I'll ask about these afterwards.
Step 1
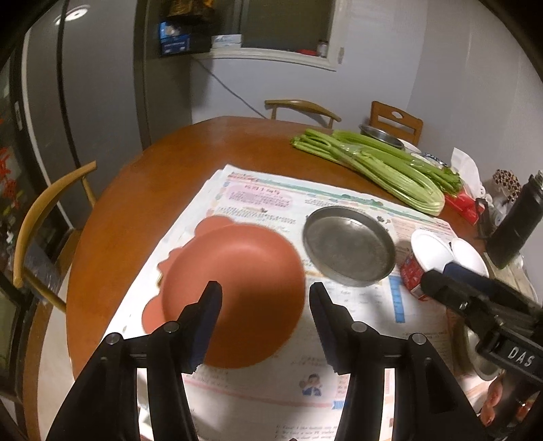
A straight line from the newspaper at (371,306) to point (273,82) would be 137.1cm long.
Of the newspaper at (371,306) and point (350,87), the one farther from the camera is point (350,87).
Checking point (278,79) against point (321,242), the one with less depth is point (321,242).
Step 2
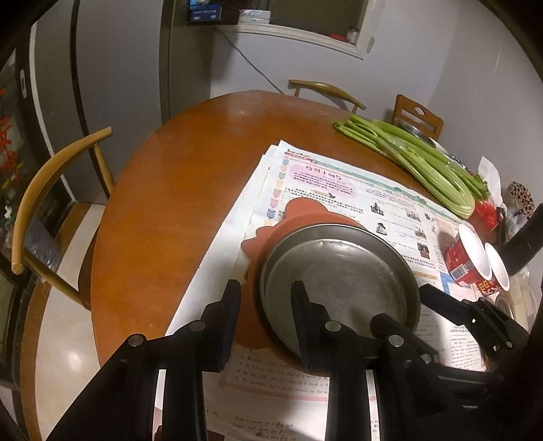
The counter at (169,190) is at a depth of 24.0cm.
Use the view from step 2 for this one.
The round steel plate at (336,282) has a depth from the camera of 16.4cm.
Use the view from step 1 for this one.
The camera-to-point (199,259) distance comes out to 21.7cm.
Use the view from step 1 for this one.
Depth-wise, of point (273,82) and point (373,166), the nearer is point (373,166).
